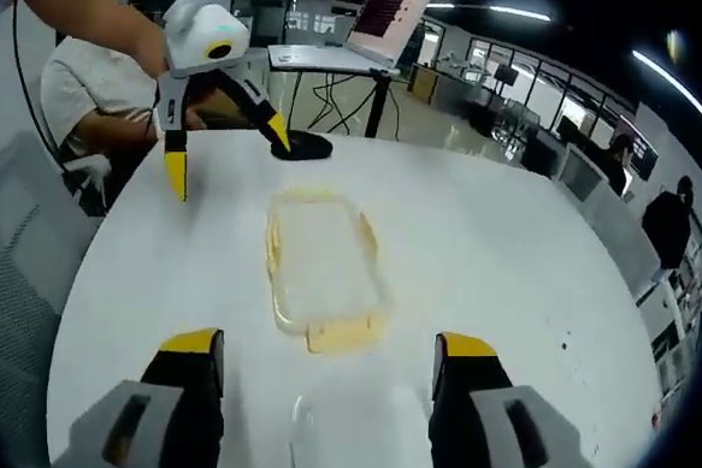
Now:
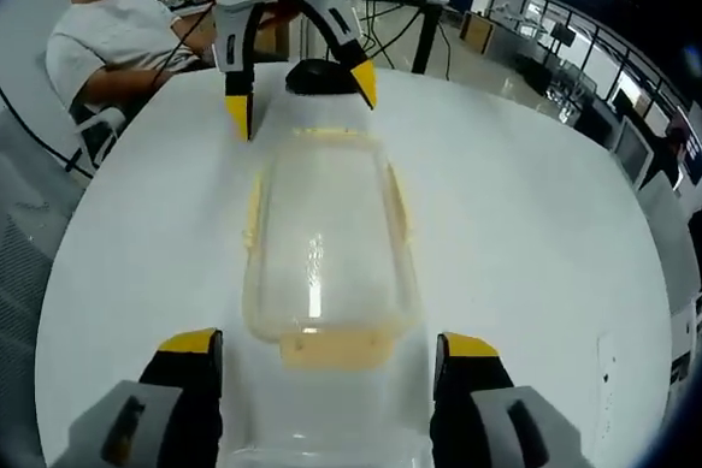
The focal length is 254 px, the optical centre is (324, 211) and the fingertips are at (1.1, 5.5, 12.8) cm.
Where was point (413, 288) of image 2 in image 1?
[387, 291]
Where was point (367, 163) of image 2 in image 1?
[344, 211]
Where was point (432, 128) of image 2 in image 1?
[388, 182]
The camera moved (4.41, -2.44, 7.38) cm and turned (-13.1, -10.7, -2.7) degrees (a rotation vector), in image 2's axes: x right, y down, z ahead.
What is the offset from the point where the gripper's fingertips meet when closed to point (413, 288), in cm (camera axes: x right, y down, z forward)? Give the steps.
In image 1: (387, 291)
Lens distortion: small
With the camera's turn undone = (387, 291) rotated by (13.1, 10.7, 2.7) degrees = (434, 237)
Disparity in y = 237 - 288 = -51 px
Pixels from centre = 237 - 211 = 26 px
Depth = (focal length * move down - pixels from centre * move ahead) / disparity = (254 * (-2.44) - 26 * 7.38) / (-51) = (-619.76 - 191.88) / (-51) = -811.64 / (-51) = 15.9 cm
Right of the camera ≈ 6.0 cm
Down from the camera ≈ 5.2 cm
Offset = (right, down, depth) - fingertips = (6.0, 5.2, 15.9) - (1.1, 5.5, 12.8) = (4.9, -0.3, 3.1) cm
Would the fingertips close on that exact spot? no
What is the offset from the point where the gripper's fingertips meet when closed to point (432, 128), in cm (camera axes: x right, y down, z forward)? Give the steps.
In image 1: (388, 182)
Lens distortion: too large to triangulate
Depth ≈ 27.5 cm
Right of the camera ≈ 13.1 cm
Down from the camera ≈ -10.0 cm
Offset = (right, down, depth) - fingertips = (13.1, -10.0, 27.5) - (1.1, 5.5, 12.8) = (12.0, -15.5, 14.7) cm
Would the fingertips close on that exact spot? no
